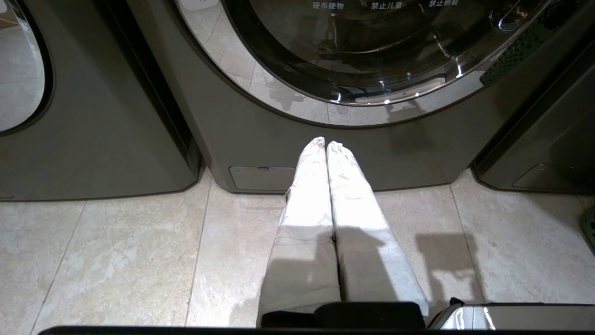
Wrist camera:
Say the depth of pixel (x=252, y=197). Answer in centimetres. 81.2
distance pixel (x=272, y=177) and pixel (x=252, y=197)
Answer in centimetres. 12.6
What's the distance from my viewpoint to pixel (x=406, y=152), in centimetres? 64.8
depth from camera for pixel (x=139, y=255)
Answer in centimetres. 72.7
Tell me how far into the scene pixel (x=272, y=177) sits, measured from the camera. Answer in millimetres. 717
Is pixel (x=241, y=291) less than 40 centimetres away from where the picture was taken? No.
